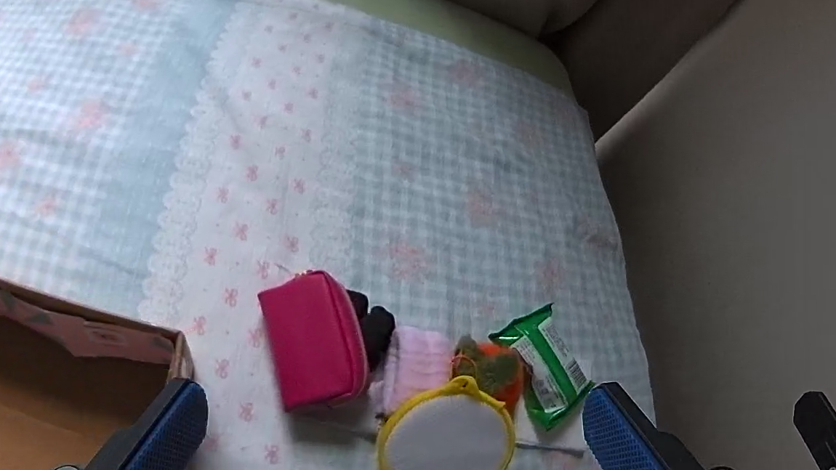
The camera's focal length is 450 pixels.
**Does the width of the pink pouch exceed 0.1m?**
nope

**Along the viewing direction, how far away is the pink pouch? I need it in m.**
0.324

